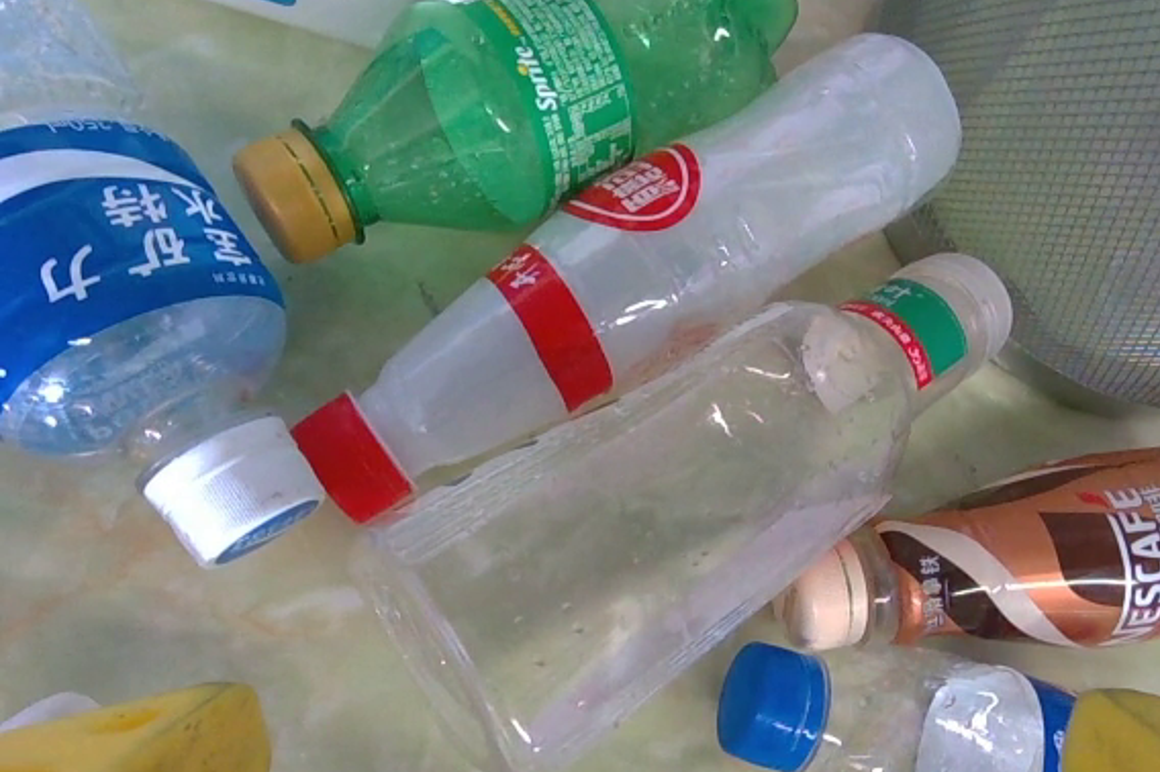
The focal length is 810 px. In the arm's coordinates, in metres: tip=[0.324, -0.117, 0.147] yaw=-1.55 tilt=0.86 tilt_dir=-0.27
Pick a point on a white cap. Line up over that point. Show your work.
White cap: at (233, 491)
Going straight down, the gripper lands at: (563, 674)
Gap right in the picture ≈ -0.066 m
Gap up in the picture ≈ 0.034 m
Picture right, in the arm's axes = (cos(yaw), sin(yaw)) = (cos(-1.55), sin(-1.55)) = (0.021, -1.000)
Picture up, in the arm's axes = (-sin(yaw), cos(yaw)) = (1.000, 0.021)
Move = gap right × picture right + gap up × picture up = -0.066 × (0.021, -1.000) + 0.034 × (1.000, 0.021) = (0.033, 0.067) m
New position = tip + move = (0.324, -0.117) + (0.033, 0.067) = (0.357, -0.050) m
Length of the move = √(0.033² + 0.067²) = 0.075 m
Lined up before moving (within 0.02 m)? 0.075 ≥ 0.02, so no
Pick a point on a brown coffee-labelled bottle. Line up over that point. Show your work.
Brown coffee-labelled bottle: at (1062, 560)
Going straight down, the gripper lands at: (563, 674)
Gap right in the picture ≈ 0.143 m
Gap up in the picture ≈ 0.032 m
Picture right, in the arm's axes = (cos(yaw), sin(yaw)) = (cos(-1.55), sin(-1.55)) = (0.021, -1.000)
Picture up, in the arm's axes = (-sin(yaw), cos(yaw)) = (1.000, 0.021)
Move = gap right × picture right + gap up × picture up = 0.143 × (0.021, -1.000) + 0.032 × (1.000, 0.021) = (0.035, -0.142) m
New position = tip + move = (0.324, -0.117) + (0.035, -0.142) = (0.359, -0.259) m
Length of the move = √(0.035² + (-0.142)²) = 0.146 m
Lined up before moving (within 0.02 m)? 0.146 ≥ 0.02, so no
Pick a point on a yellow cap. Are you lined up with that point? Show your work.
Yellow cap: at (299, 197)
Going straight down, the gripper lands at: (563, 674)
Gap right in the picture ≈ -0.064 m
Gap up in the picture ≈ 0.105 m
Picture right, in the arm's axes = (cos(yaw), sin(yaw)) = (cos(-1.55), sin(-1.55)) = (0.021, -1.000)
Picture up, in the arm's axes = (-sin(yaw), cos(yaw)) = (1.000, 0.021)
Move = gap right × picture right + gap up × picture up = -0.064 × (0.021, -1.000) + 0.105 × (1.000, 0.021) = (0.104, 0.066) m
New position = tip + move = (0.324, -0.117) + (0.104, 0.066) = (0.428, -0.051) m
Length of the move = √(0.104² + 0.066²) = 0.123 m
Lined up (within 0.02 m)? 0.123 ≥ 0.02, so no
